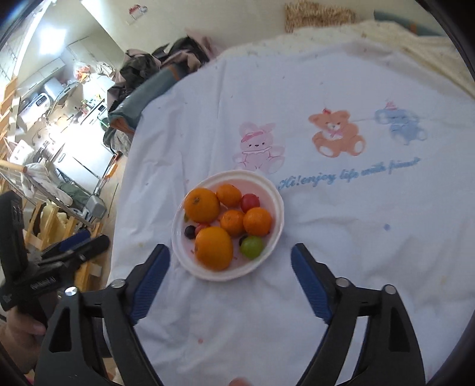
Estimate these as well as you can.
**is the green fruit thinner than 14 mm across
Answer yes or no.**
no

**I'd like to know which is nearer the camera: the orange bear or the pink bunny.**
the orange bear

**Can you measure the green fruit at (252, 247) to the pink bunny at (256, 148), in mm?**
218 mm

